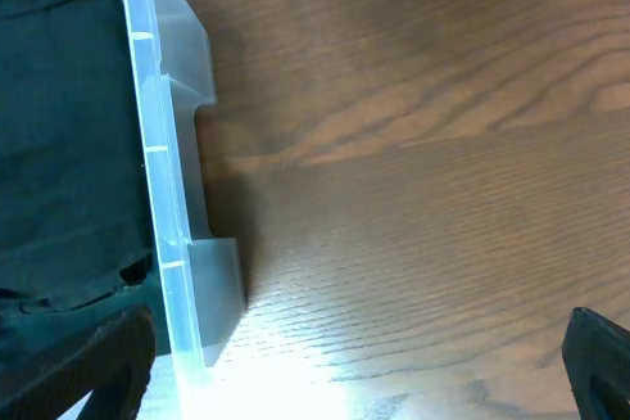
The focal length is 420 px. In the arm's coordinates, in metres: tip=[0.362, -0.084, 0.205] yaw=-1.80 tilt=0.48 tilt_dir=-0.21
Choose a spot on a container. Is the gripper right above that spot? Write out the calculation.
Container: pixel (189, 270)
Spot straight below the gripper: (361, 250)
Error right in the picture ≈ -0.075 m
Error up in the picture ≈ 0.002 m
Picture right, in the arm's axes = (cos(yaw), sin(yaw)) = (cos(-1.80), sin(-1.80)) = (-0.227, -0.974)
Picture up, in the arm's axes = (-sin(yaw), cos(yaw)) = (0.974, -0.227)
Move = error right · picture right + error up · picture up = -0.075 · (-0.227, -0.974) + 0.002 · (0.974, -0.227) = (0.019, 0.073) m
Target = tip + move = (0.362, -0.084) + (0.019, 0.073) = (0.381, -0.011) m
Distance to move = √(0.019² + 0.073²) = 0.075 m
Lined up (within 0.02 m)? 0.075 ≥ 0.02, so no
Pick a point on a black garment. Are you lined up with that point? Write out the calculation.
Black garment: pixel (51, 245)
Spot straight below the gripper: (361, 250)
Error right in the picture ≈ -0.175 m
Error up in the picture ≈ 0.007 m
Picture right, in the arm's axes = (cos(yaw), sin(yaw)) = (cos(-1.80), sin(-1.80)) = (-0.227, -0.974)
Picture up, in the arm's axes = (-sin(yaw), cos(yaw)) = (0.974, -0.227)
Move = error right · picture right + error up · picture up = -0.175 · (-0.227, -0.974) + 0.007 · (0.974, -0.227) = (0.047, 0.169) m
Target = tip + move = (0.362, -0.084) + (0.047, 0.169) = (0.409, 0.085) m
Distance to move = √(0.047² + 0.169²) = 0.175 m
Lined up (within 0.02 m)? 0.175 ≥ 0.02, so no
